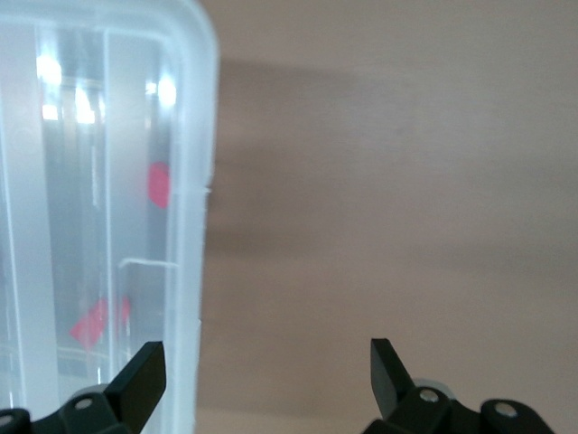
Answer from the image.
Query: Pick the nearer of the point at [191, 175] and the point at [277, 220].
Result: point at [191, 175]
Query: What's the z-distance of the point at [340, 414] from the camera in centimetres? Round it.
Result: 45
Query: What's the distance from my viewpoint to the point at [356, 116] in centimetres? Round it.
Result: 37
Query: Tell me the distance from the viewpoint to the point at [176, 49]. I need it in centimetres. Round it.
Result: 31
Query: Depth reading at the point at [307, 156] in centimetres? Round it.
Result: 38
Query: Is the point at [287, 237] out past 20 centimetres from the camera? Return a boolean.
Result: true
